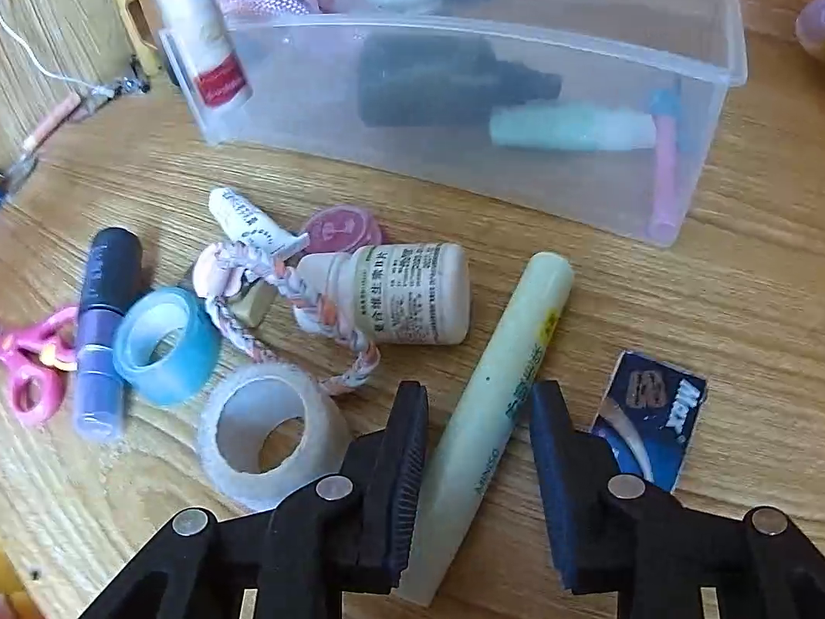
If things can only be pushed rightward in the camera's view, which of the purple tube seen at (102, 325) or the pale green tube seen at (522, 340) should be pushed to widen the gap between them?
the pale green tube
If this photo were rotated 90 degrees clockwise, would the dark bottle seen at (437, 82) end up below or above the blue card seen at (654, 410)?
above
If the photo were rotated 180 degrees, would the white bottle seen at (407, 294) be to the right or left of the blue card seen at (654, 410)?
right
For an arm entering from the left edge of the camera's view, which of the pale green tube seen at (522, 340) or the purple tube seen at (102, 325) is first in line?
the purple tube
